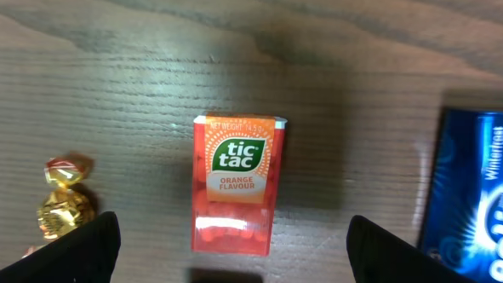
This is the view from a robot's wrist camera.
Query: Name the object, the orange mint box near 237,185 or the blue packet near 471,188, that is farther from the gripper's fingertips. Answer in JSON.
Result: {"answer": "blue packet"}
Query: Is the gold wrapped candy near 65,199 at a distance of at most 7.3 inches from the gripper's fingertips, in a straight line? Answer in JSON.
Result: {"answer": true}
